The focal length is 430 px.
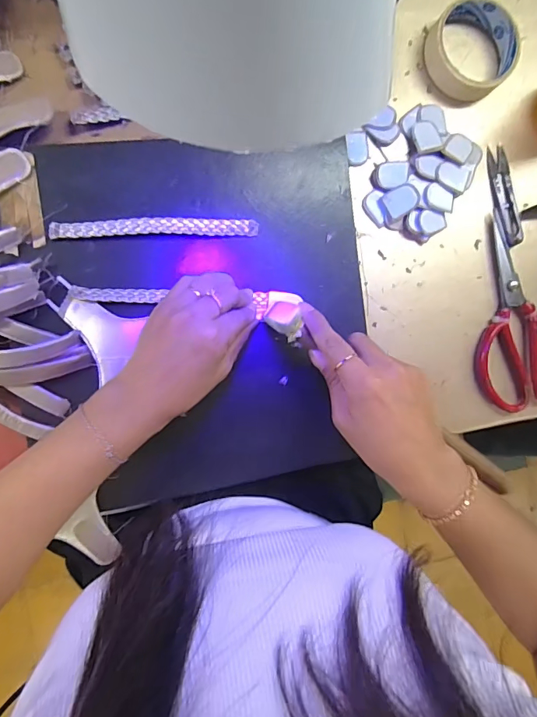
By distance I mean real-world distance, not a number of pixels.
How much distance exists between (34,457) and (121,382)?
2.96 inches

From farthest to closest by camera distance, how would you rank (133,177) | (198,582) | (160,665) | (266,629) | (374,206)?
(374,206) → (133,177) → (198,582) → (266,629) → (160,665)

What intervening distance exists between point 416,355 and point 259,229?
199 millimetres

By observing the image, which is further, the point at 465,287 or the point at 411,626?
the point at 465,287

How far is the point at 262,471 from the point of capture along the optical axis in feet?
1.327

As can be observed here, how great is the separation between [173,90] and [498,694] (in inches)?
10.65

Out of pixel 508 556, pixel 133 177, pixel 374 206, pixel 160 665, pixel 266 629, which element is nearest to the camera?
pixel 160 665

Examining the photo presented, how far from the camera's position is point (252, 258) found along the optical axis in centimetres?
38.2

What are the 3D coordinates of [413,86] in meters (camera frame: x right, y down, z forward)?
(0.143, -0.268, 0.423)

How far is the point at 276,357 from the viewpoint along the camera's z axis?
1.270 feet

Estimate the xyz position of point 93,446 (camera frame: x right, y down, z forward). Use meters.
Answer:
(-0.122, 0.061, 0.305)

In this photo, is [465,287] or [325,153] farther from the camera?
[465,287]

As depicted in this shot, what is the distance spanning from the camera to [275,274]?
1.268 feet

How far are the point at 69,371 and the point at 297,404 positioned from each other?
195 mm

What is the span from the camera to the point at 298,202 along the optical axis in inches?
15.21

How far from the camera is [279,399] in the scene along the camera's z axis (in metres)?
0.393

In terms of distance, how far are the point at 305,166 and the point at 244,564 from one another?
0.321 m

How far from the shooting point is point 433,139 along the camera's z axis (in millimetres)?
413

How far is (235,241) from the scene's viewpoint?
1.234 feet

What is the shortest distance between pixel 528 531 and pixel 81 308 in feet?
1.290

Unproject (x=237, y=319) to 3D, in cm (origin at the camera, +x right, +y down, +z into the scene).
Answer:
(-2.4, -3.1, 33.3)

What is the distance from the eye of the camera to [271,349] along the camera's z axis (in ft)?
1.268

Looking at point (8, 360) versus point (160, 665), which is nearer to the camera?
point (160, 665)
